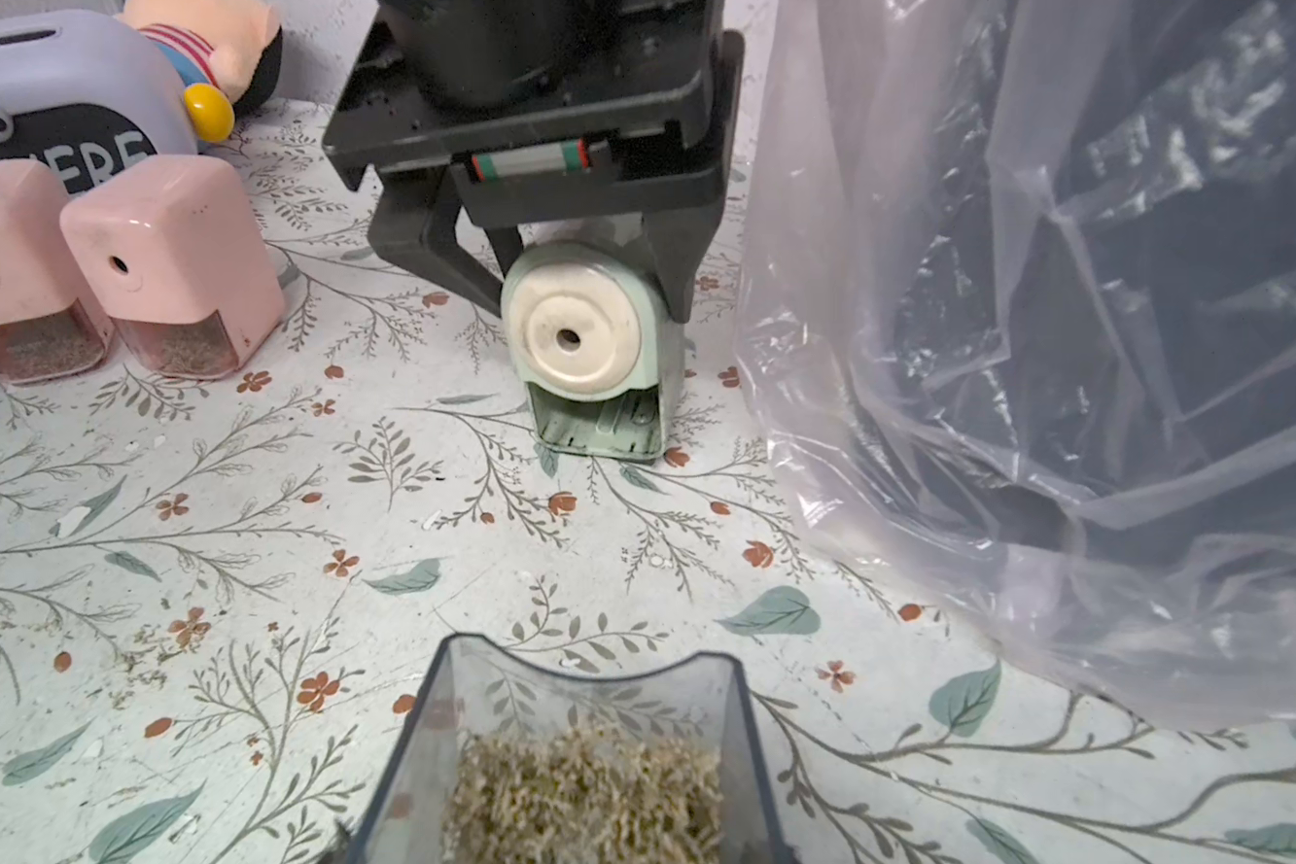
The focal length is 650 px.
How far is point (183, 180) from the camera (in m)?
0.291
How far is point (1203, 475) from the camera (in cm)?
14.1
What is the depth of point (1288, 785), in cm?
18.4
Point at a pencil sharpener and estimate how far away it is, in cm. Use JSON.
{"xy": [166, 244], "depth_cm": 28.2}
